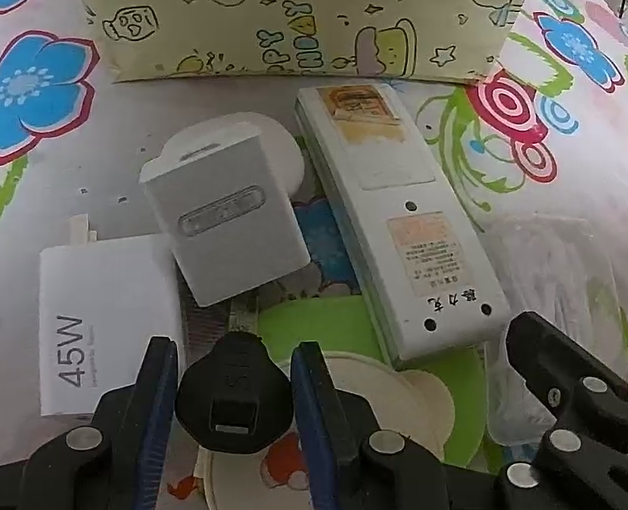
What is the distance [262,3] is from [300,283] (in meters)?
0.113

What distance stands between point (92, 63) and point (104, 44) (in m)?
0.040

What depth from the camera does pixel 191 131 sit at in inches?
6.92

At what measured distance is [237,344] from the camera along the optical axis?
122 millimetres

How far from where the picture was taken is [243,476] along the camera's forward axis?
0.123 m

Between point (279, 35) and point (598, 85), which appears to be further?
point (598, 85)

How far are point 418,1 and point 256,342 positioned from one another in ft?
0.510

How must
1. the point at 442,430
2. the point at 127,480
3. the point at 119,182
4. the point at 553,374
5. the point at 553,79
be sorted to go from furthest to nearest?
the point at 553,79, the point at 119,182, the point at 442,430, the point at 553,374, the point at 127,480

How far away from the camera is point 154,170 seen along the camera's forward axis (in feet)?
0.416

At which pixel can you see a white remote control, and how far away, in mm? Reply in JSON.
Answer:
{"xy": [405, 224], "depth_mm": 160}

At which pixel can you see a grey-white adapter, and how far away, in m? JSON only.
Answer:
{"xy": [224, 218], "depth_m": 0.134}

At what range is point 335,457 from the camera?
78 millimetres

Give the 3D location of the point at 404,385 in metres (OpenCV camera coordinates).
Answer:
(0.030, 0.041, 0.142)

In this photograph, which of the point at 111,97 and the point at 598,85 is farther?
the point at 598,85

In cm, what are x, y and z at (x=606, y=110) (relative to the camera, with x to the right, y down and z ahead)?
(20.3, -9.1, 25.9)

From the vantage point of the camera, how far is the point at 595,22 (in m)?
0.321

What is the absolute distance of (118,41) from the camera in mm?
171

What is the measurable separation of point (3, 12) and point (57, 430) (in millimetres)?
254

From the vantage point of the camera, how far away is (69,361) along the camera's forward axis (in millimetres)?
120

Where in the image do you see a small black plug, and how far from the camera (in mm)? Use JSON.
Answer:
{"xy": [231, 392], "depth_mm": 112}
